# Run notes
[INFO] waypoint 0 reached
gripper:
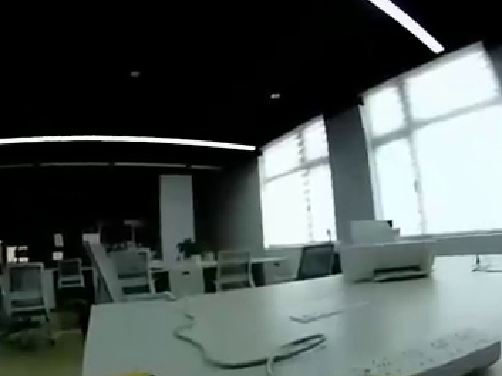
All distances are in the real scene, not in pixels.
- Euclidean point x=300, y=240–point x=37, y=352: 365 centimeters
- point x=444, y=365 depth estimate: 21 centimeters
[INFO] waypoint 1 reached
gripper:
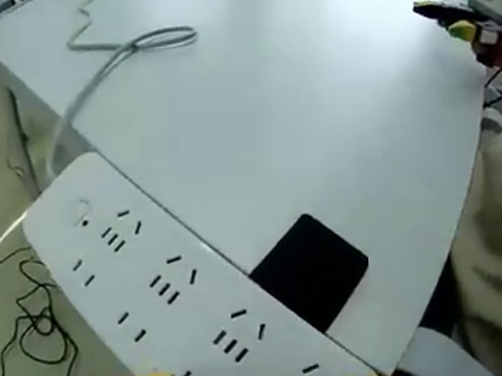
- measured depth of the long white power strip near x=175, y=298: 13 centimeters
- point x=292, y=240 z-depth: 17 centimeters
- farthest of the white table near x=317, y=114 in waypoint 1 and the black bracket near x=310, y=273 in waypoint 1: the white table
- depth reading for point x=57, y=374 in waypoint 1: 67 centimeters
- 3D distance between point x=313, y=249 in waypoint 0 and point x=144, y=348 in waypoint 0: 273 centimeters
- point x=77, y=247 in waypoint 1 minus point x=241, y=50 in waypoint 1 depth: -16 centimeters
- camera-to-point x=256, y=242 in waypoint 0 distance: 505 centimeters
